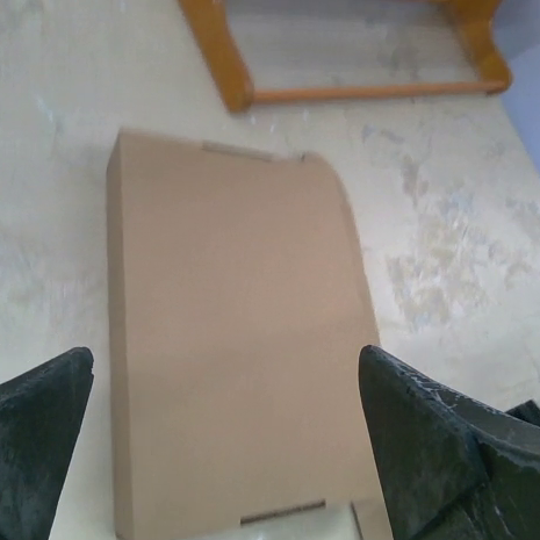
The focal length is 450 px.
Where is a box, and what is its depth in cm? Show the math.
Pixel: (242, 322)
Edges: (238, 150), (249, 523)
Size in the image = sqrt((249 - 238)**2 + (523 - 150)**2) = 373 px
Actual size ~ 25.6 cm
Depth = focal length * actual size / size in the image = 450 * 25.6 / 373 = 30.9 cm
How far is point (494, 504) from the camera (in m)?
0.070
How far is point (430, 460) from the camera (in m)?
0.093
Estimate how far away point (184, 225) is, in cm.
30.6
